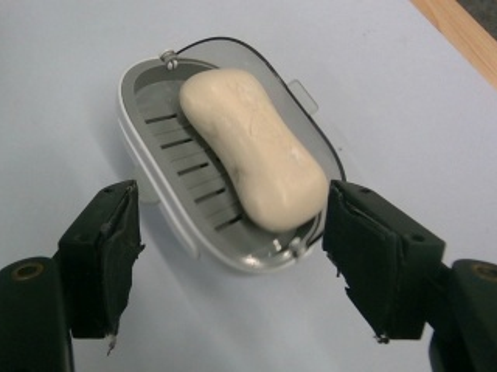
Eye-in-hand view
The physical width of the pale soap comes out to 37 millimetres.
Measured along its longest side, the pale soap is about 92 millimetres.
